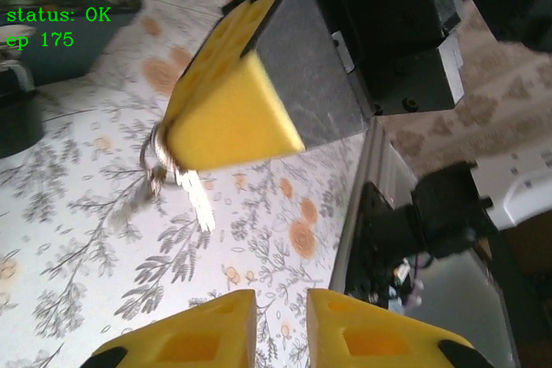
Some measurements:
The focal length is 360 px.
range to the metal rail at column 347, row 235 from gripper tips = 35.2 cm.
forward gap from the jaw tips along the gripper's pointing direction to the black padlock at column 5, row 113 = 10.2 cm.
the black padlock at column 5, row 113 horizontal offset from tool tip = Left 13.7 cm.
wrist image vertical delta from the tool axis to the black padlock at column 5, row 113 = Up 2.2 cm.
